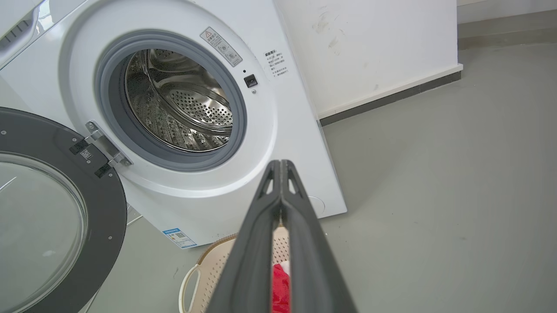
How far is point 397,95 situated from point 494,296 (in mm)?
867

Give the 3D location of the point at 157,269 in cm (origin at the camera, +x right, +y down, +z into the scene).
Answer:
(-46.1, 44.3, 81.9)

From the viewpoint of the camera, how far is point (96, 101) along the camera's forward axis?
48.6 cm

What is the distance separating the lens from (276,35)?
0.375 meters

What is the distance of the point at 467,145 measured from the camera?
27.16 inches

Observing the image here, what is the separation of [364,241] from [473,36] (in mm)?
1357

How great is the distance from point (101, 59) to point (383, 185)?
2.708 ft

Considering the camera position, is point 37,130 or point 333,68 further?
point 333,68

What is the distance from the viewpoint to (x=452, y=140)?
0.732 m

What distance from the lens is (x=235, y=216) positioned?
67.1 cm

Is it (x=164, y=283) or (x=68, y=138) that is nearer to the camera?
(x=68, y=138)

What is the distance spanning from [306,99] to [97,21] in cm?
42.3

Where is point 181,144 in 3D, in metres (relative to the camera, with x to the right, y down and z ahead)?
(-0.352, -0.037, 0.795)

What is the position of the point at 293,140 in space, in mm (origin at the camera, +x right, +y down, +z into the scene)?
(39, -34, 500)

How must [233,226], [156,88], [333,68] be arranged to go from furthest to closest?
1. [333,68]
2. [156,88]
3. [233,226]

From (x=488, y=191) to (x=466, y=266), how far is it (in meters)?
0.230

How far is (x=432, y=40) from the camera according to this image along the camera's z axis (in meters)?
0.892

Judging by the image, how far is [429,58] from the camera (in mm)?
931

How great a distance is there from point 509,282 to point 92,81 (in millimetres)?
971

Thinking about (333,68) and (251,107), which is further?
(333,68)

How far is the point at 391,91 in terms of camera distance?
1.012m

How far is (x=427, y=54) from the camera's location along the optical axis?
3.028 feet

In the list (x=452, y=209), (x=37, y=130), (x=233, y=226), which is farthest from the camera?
(x=233, y=226)
